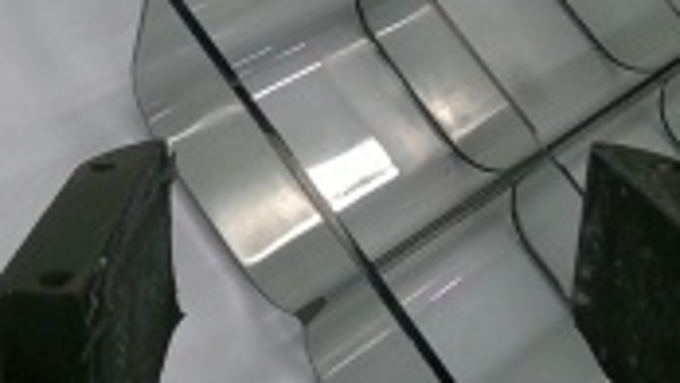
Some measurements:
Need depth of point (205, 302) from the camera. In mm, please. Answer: 166
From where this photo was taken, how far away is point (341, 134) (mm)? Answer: 191
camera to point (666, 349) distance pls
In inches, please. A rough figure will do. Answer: 3
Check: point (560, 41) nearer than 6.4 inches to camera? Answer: no
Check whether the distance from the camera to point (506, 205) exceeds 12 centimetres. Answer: yes
